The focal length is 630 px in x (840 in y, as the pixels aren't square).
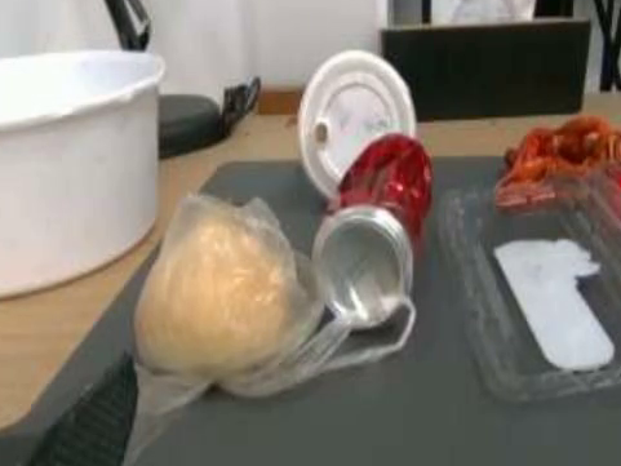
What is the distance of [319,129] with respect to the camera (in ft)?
1.571

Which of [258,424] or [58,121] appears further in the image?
[58,121]

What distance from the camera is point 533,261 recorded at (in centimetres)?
38.8

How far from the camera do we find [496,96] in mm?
711

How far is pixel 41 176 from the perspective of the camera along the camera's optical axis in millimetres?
395

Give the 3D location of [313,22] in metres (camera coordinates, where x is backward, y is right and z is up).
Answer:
(-0.785, 0.004, 0.192)

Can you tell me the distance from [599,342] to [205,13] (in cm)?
64.7

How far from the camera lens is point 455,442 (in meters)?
0.263

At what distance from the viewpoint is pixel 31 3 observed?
85.2 centimetres

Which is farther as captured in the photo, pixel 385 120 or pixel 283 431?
pixel 385 120

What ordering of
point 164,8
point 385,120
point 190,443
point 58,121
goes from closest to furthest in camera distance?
point 190,443
point 58,121
point 385,120
point 164,8

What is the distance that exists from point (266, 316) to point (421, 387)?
7.8 centimetres

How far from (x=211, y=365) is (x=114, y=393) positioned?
19.2 cm

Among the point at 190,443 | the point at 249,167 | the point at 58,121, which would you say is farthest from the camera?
the point at 249,167

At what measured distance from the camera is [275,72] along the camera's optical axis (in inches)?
31.84

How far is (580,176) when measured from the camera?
0.444 meters

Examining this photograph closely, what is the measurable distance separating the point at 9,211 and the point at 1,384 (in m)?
0.092

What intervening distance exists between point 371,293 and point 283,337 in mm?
55

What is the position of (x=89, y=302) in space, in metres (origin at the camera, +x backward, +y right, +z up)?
(-0.409, -0.142, -0.034)

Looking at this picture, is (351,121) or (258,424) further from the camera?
(351,121)

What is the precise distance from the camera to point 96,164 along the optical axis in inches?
16.45

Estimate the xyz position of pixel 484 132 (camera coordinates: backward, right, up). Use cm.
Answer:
(-67.2, 18.6, 8.0)

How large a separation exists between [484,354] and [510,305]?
0.169 ft
